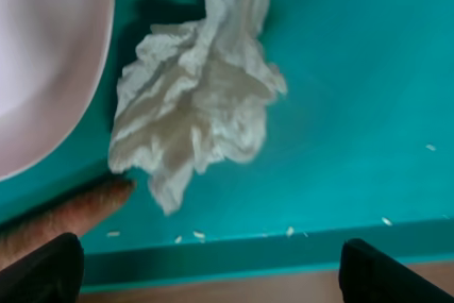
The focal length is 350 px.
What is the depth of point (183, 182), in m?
0.120
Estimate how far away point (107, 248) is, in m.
0.197
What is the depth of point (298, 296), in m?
0.231
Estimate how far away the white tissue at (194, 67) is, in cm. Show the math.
Physical size ≈ 4.4 cm
Edges: (152, 34), (265, 123)
Size in the image = √((265 − 152)² + (123 − 34)²) = 144 px
Distance = focal length × physical size ÷ size in the image = 350 × 4.4 ÷ 144 = 10.7 cm
